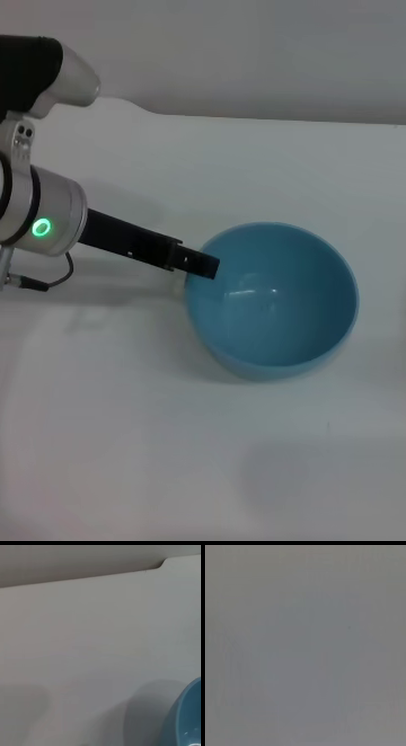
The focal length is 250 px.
| range delta the surface at (130, 581) minus the surface at (29, 658) | 5.5in |
| the surface at (9, 732) camera distance | 8.9in |
| sensor-to-surface at (13, 616) distance | 11.7in |
| the surface at (85, 658) range from camera | 11.7in |
| distance camera to the surface at (165, 715) | 11.5in |
